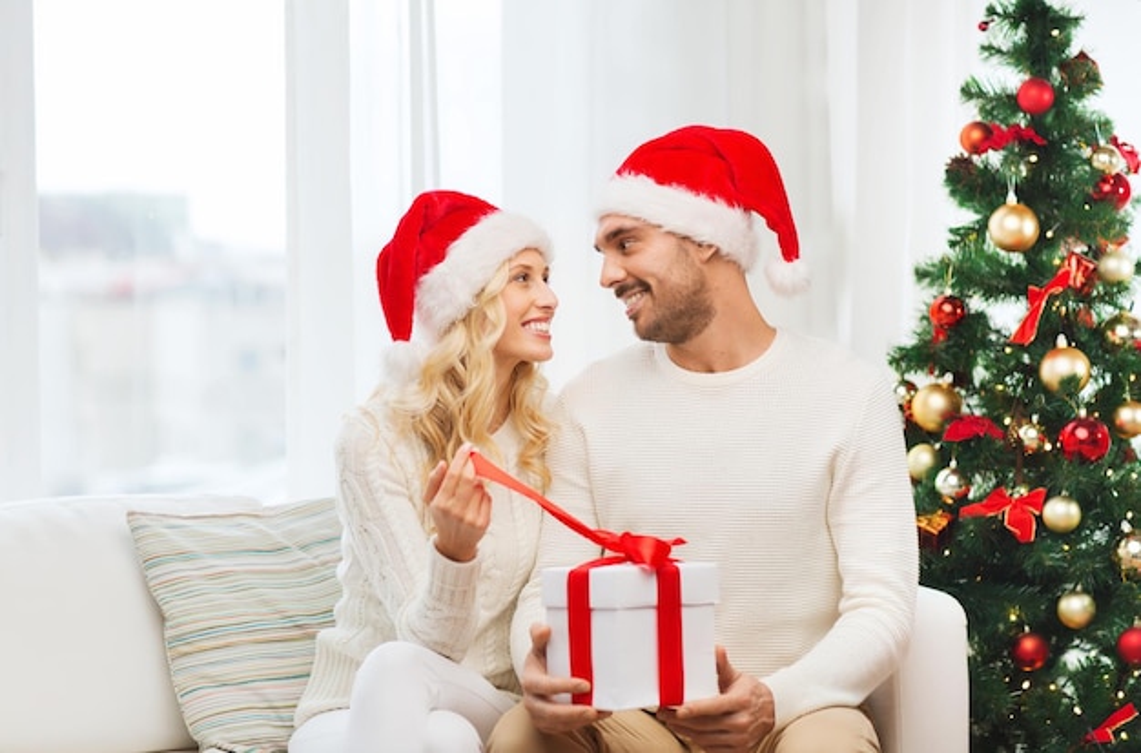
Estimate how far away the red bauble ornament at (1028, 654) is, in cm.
304.5
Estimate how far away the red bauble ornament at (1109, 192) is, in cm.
302.9
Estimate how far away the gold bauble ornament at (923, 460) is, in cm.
311.5
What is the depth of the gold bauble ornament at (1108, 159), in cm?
300.8
